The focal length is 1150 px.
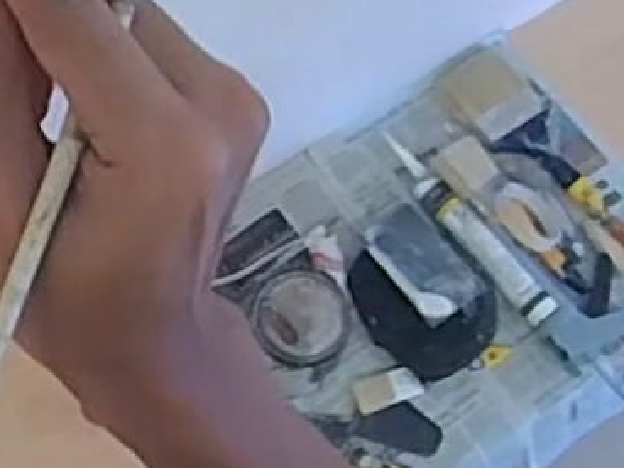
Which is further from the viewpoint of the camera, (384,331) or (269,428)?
(384,331)

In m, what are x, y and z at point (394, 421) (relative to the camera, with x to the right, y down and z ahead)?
(0.090, 0.206, 1.273)

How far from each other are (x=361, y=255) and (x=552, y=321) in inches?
8.77

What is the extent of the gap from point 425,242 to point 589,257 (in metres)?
0.194

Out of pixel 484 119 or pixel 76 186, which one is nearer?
pixel 76 186

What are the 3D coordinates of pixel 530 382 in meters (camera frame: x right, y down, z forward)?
(0.240, 0.164, 1.282)

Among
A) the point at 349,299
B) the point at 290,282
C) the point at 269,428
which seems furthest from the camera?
the point at 349,299

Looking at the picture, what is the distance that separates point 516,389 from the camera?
1282mm

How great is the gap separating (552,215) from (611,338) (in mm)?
155

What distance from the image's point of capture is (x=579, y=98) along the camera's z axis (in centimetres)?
186.3

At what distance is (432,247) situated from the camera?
4.241 ft

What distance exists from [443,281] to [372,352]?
112mm

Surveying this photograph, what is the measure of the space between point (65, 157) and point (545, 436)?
110.6 centimetres

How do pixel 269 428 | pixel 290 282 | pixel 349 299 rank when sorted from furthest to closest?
pixel 349 299, pixel 290 282, pixel 269 428

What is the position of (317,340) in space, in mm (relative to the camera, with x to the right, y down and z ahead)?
(5, 109, 1178)

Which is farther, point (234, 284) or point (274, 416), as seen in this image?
point (234, 284)

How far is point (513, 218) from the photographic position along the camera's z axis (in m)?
1.325

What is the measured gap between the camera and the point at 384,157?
1363mm

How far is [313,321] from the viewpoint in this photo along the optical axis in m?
1.177

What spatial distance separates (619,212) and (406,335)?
0.311 m

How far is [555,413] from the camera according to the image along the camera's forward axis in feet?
4.238

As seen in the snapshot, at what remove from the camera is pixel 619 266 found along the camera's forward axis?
52.68 inches

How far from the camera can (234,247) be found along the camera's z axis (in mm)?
1319
